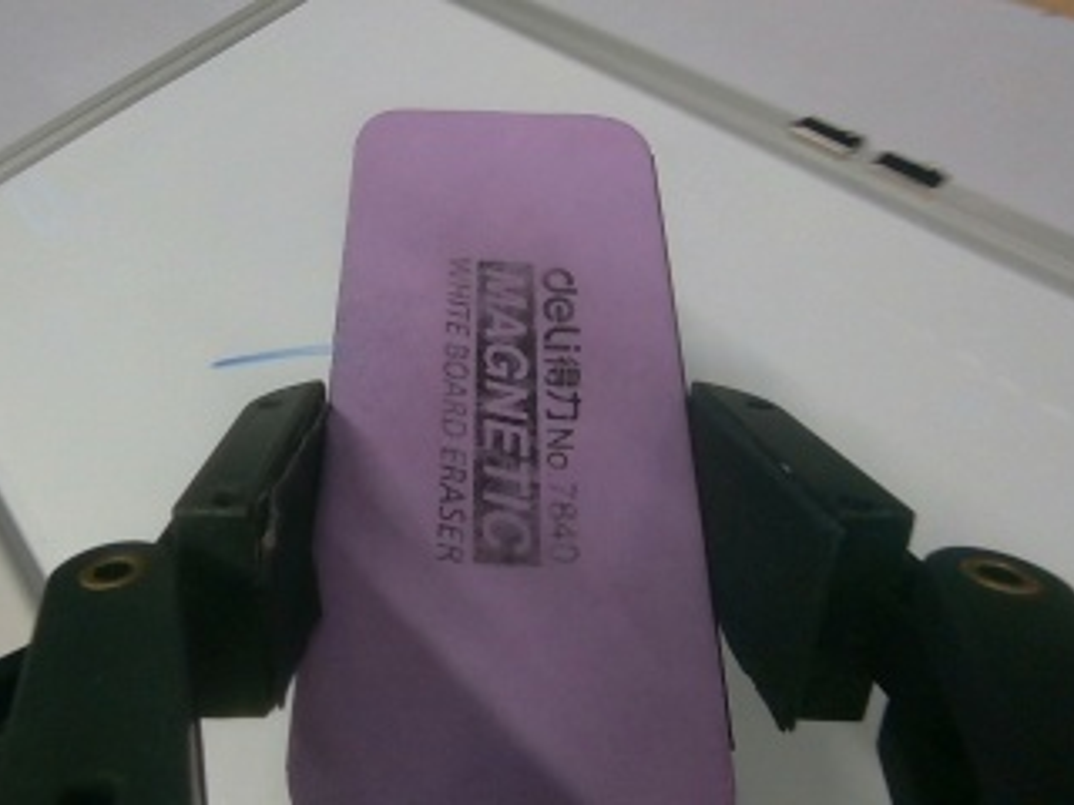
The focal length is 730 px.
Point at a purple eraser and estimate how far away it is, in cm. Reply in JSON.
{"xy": [508, 682], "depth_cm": 8.0}
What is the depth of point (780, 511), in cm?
7.4
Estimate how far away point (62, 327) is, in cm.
23.1
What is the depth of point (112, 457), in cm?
20.0
